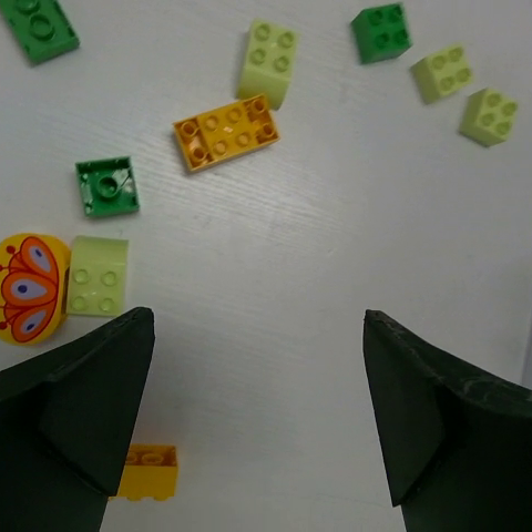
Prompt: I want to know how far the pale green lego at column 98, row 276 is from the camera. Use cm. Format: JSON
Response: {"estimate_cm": 26.2}

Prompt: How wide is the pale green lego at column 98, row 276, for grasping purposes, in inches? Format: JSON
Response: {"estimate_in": 1.2}

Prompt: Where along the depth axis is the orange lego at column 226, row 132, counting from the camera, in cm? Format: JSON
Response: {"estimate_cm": 27.9}

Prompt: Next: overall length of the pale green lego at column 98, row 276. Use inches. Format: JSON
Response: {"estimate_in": 1.9}

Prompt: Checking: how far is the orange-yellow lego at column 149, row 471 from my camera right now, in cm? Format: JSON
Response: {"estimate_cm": 26.4}

